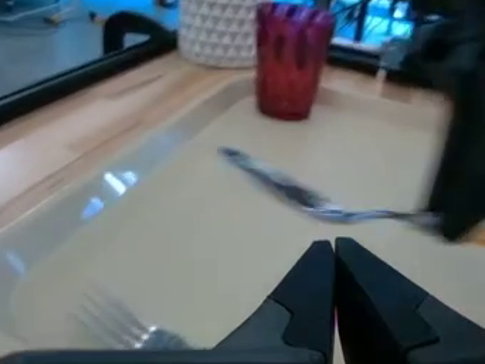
Query: Trimming the image upward from its lower edge, which of the fork at (107, 317) or the spoon at (280, 183) is the first to be trimmed off?
Result: The fork.
Query: If a caption for this image read 'the spoon at (280, 183) is on the left, the fork at (107, 317) is on the right', would the caption contain an error?
Result: Yes.
Query: Starting above the fork at (107, 317), does the gripper need to move left in the image to reach the cup at (295, 27)?
Result: No.
Query: Which side of the photo is the tray at (163, 232) on, right or left?
Result: Left.
Query: Does a rightward nudge carry the tray at (163, 232) away from the centre or toward the centre of the image?
Result: Toward the centre.
